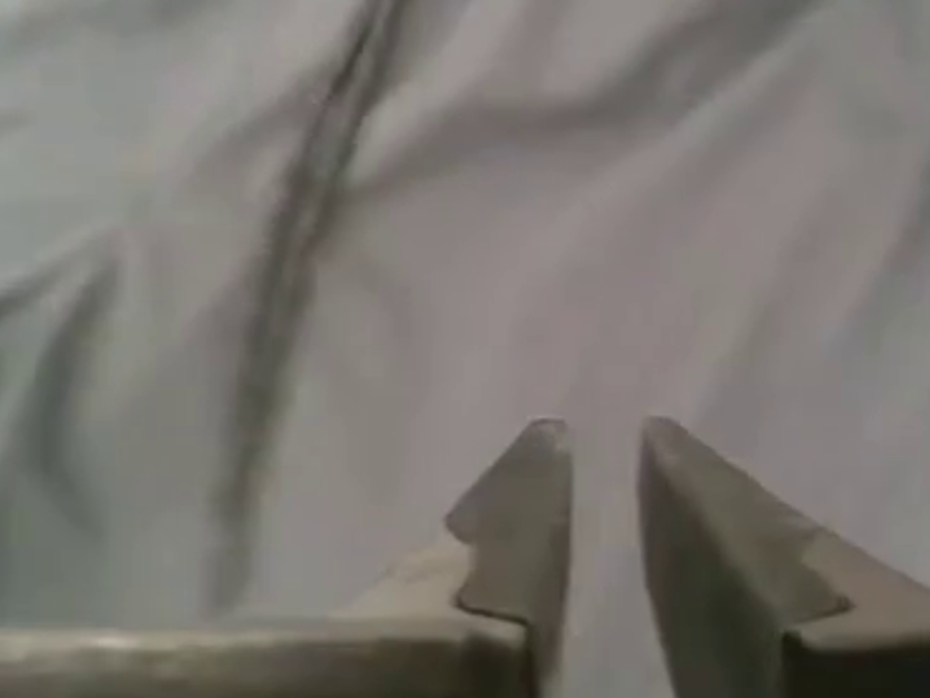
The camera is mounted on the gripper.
**Question:** How far vertically does the fabric at 817,149 sit from the gripper's forward line, in the gripper's own frame? Answer in a sentence.
**Answer:** That's 0.021 m up, gripper frame.

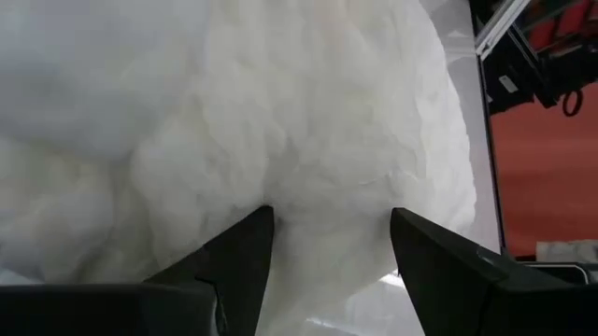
**Question:** How far vertically does the white garment at 196,110 sit from the gripper's forward line, in the gripper's own frame? Answer in a sentence.
**Answer:** That's 0.041 m up, gripper frame.

